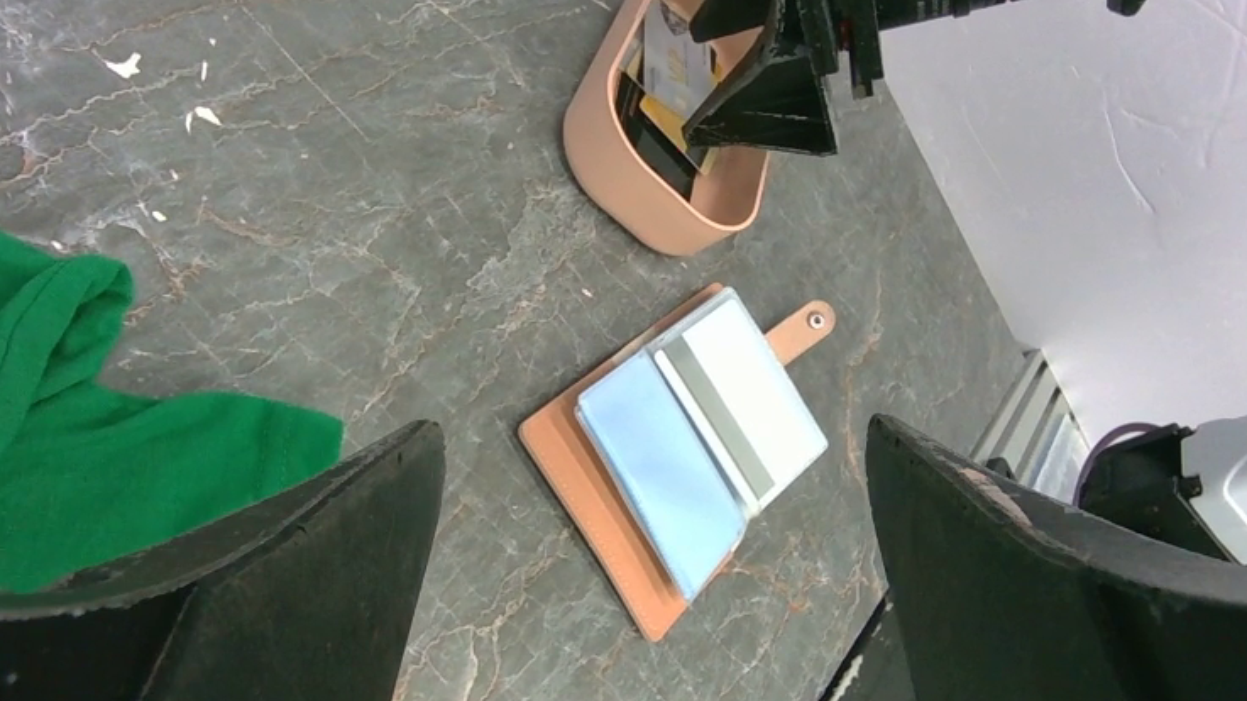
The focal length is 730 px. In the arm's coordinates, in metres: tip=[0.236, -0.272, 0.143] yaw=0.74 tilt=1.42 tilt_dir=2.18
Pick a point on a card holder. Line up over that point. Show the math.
Card holder: at (552, 434)
Spot straight below the gripper: (391, 548)
Error right in the picture ≈ 0.053 m
Error up in the picture ≈ 0.051 m
Picture right, in the arm's axes = (cos(yaw), sin(yaw)) = (cos(0.74), sin(0.74)) = (0.738, 0.674)
Picture up, in the arm's axes = (-sin(yaw), cos(yaw)) = (-0.674, 0.738)
Move = error right * picture right + error up * picture up = 0.053 * (0.738, 0.674) + 0.051 * (-0.674, 0.738) = (0.005, 0.073) m
Goal = tip + move = (0.236, -0.272) + (0.005, 0.073) = (0.241, -0.199) m
Distance to move = sqrt(0.005^2 + 0.073^2) = 0.073 m
Lined up already (within 0.02 m)? 0.073 >= 0.02, so no
